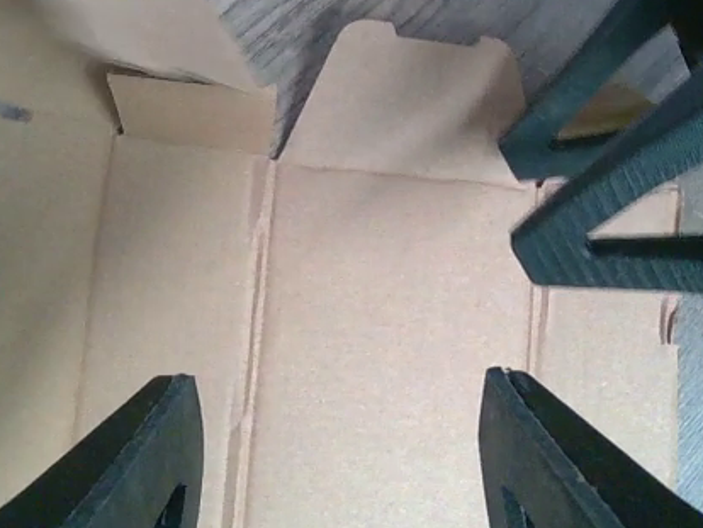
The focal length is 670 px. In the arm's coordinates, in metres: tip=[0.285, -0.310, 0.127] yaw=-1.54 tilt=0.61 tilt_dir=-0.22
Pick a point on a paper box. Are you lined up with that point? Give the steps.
Paper box: pixel (46, 216)
Spot straight below the gripper: (281, 337)
Error right in the image ≈ -0.073 m
Error up in the image ≈ 0.037 m
Image right, in the arm's axes = (cos(yaw), sin(yaw)) = (cos(-1.54), sin(-1.54)) = (0.031, -1.000)
Image up, in the arm's axes = (-sin(yaw), cos(yaw)) = (1.000, 0.031)
Move = error right × image right + error up × image up = -0.073 × (0.031, -1.000) + 0.037 × (1.000, 0.031) = (0.035, 0.074) m
Target = tip + move = (0.285, -0.310) + (0.035, 0.074) = (0.320, -0.236) m
Distance to move = √(0.035² + 0.074²) = 0.082 m
Lined up (within 0.02 m)? 0.082 ≥ 0.02, so no
